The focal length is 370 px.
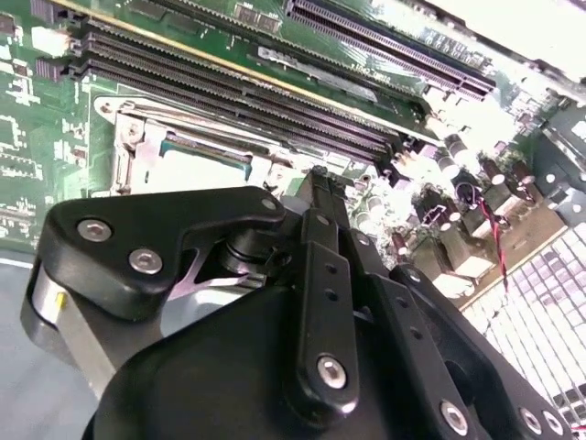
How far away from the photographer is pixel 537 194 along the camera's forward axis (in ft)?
0.598

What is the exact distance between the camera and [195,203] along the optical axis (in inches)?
3.74

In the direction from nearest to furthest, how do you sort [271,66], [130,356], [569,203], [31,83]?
1. [130,356]
2. [271,66]
3. [31,83]
4. [569,203]

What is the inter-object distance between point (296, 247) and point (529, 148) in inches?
5.72

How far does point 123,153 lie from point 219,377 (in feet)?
0.447

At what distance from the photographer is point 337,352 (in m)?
0.067

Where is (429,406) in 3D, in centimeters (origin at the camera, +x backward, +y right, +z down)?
(-6.3, 2.4, 3.3)

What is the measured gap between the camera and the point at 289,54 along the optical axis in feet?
0.442

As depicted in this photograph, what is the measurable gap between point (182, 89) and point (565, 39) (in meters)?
0.125

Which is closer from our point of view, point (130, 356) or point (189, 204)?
point (130, 356)

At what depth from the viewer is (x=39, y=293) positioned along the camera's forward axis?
0.074m

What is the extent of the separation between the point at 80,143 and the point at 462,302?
22.2cm

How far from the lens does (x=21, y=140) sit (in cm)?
16.6

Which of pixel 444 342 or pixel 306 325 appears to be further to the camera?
pixel 444 342

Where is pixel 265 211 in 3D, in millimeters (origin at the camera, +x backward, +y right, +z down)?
(-107, -8, -2)

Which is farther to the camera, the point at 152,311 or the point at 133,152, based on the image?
the point at 133,152

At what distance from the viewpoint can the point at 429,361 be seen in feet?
0.245

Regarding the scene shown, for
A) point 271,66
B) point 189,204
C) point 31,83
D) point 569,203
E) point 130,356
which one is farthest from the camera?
point 569,203

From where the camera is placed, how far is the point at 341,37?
0.425 feet

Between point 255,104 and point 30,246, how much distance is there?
16.6 cm

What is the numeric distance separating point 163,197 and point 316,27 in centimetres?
8.2

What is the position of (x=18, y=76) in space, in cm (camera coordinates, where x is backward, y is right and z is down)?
(-14.5, -11.0, -5.7)

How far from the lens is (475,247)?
0.198m
